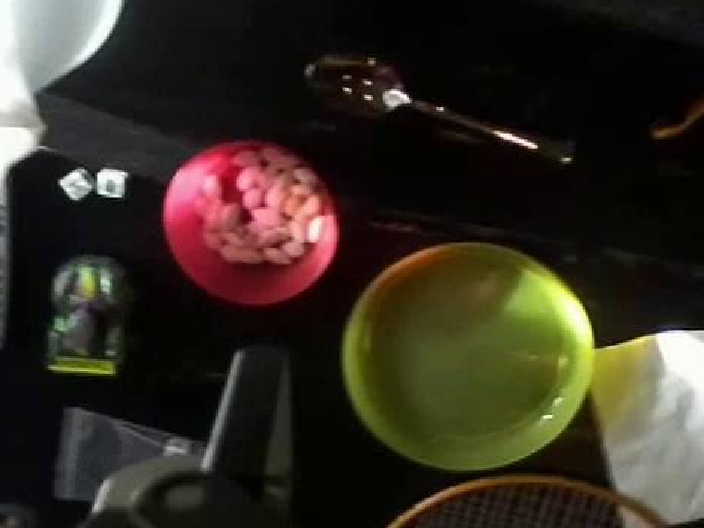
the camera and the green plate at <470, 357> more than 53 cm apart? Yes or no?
yes
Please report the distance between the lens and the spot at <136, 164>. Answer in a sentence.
The spot at <136, 164> lies at roughly 81.0 cm from the camera.
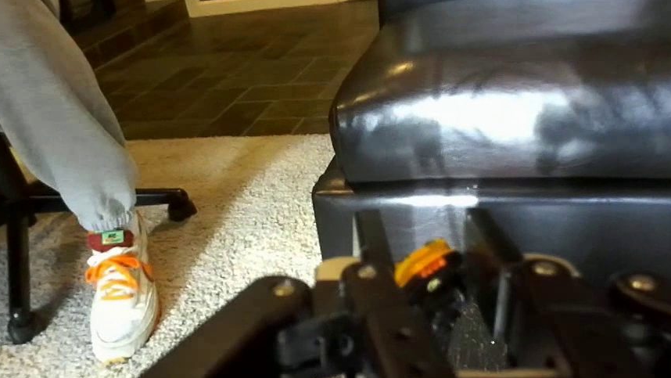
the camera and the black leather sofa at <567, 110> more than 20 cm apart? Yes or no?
yes
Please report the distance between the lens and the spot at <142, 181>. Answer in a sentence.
The spot at <142, 181> lies at roughly 147.4 cm from the camera.
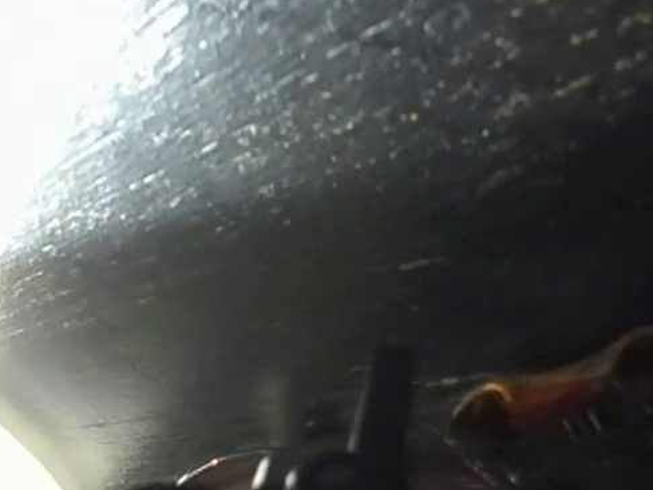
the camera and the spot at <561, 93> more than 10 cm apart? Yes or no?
yes
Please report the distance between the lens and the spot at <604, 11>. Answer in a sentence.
The spot at <604, 11> lies at roughly 12.8 cm from the camera.
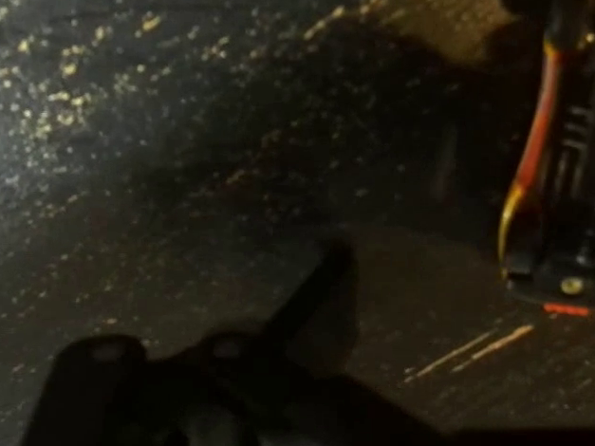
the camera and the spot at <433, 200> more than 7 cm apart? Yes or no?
yes
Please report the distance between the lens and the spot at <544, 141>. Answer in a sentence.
The spot at <544, 141> lies at roughly 12.9 cm from the camera.
